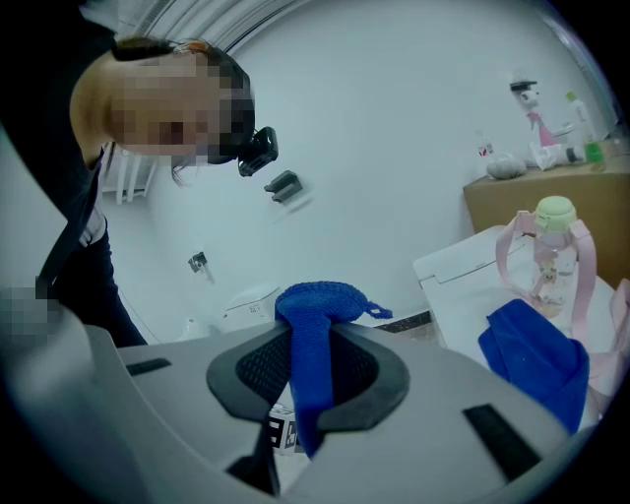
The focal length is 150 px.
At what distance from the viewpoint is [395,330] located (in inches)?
30.55

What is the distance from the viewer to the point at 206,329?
1.33 m

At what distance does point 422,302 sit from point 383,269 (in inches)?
12.60

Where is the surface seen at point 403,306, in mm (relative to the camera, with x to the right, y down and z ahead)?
(523, 346, 739)

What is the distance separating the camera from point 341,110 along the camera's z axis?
595 mm

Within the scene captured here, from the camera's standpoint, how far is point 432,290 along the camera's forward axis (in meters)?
0.33

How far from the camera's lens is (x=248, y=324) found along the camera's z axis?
2.394 ft

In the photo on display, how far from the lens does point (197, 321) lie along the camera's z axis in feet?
4.11

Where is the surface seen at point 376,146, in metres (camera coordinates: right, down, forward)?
(0.307, -0.475, 0.593)

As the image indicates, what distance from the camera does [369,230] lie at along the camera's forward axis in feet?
2.32

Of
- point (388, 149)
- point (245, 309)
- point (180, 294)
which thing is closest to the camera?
point (388, 149)

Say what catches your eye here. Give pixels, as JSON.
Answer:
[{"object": "cloth", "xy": [312, 312]}]

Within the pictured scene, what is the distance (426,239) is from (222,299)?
168.1 cm

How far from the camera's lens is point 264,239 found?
939 mm

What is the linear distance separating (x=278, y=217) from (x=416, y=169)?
773 millimetres

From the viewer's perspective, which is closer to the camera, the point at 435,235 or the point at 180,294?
the point at 435,235

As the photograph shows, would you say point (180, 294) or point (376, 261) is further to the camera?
point (180, 294)

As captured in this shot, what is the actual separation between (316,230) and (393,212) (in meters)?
0.40
